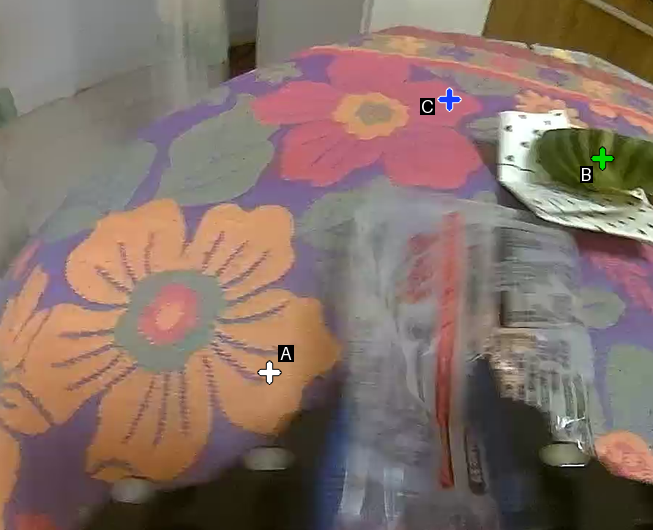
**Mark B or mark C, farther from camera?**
mark C

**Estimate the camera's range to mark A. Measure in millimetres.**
roughly 141 millimetres

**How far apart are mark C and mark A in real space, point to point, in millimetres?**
roughly 196 millimetres

